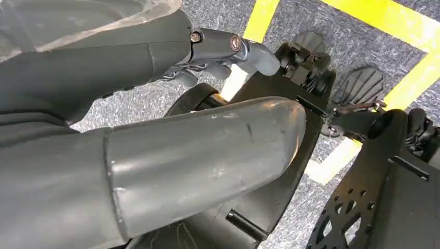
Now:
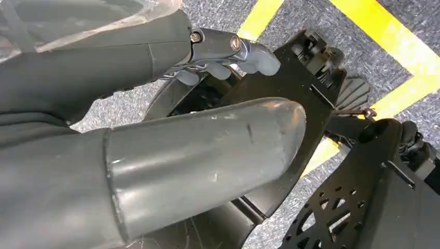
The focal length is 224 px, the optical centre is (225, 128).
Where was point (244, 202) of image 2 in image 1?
[244, 220]
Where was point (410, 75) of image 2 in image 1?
[424, 53]
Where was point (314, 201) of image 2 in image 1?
[330, 206]
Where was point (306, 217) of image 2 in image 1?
[325, 224]
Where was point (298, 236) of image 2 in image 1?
[317, 245]
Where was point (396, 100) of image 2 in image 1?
[415, 81]
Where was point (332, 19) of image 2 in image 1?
[327, 16]
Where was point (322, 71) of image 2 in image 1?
[311, 78]
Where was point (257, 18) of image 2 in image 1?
[252, 32]
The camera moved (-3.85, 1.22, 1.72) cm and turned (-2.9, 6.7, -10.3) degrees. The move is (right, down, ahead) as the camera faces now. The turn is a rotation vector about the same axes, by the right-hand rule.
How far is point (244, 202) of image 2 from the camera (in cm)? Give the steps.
In image 1: (244, 220)
Lens distortion: small
Without the rotation = (244, 220) rotated by (2.9, -6.7, 10.3) degrees = (202, 207)
Parallax in x = 202 - 244 = -42 px
Pixels from centre = 202 - 225 = -23 px
Depth = (focal length × move right - pixels from centre × move ahead) / parallax = (224 × (-3.85) - (-23) × 1.72) / (-42) = (-862.4 - (-39.56)) / (-42) = -822.84 / (-42) = 19.6 cm
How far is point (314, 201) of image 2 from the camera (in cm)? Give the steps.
In image 1: (330, 206)
Lens distortion: small
Without the rotation = (330, 206) rotated by (2.9, -6.7, 10.3) degrees = (285, 205)
Parallax in x = 285 - 314 = -29 px
Pixels from centre = 285 - 225 = 60 px
Depth = (focal length × move right - pixels from centre × move ahead) / parallax = (224 × (-3.85) - 60 × 1.72) / (-29) = (-862.4 - 103.2) / (-29) = -965.6 / (-29) = 33.3 cm
